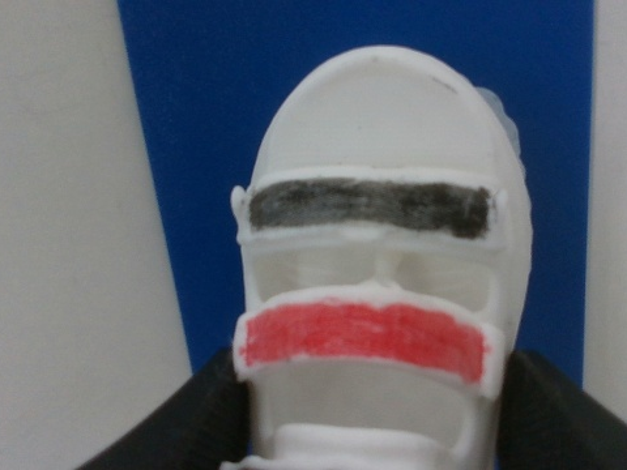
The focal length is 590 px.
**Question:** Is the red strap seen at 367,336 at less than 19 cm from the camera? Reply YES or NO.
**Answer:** YES

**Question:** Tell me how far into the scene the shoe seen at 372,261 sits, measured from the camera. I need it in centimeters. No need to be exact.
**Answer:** 9

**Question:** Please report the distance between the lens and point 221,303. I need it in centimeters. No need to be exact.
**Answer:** 14

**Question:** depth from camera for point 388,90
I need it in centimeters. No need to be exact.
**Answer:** 10

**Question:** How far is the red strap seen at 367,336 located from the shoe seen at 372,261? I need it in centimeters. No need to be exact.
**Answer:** 1

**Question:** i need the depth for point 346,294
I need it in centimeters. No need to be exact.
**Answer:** 9

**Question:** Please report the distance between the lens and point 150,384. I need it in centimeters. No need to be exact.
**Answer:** 15

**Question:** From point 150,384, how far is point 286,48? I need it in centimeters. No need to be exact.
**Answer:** 9

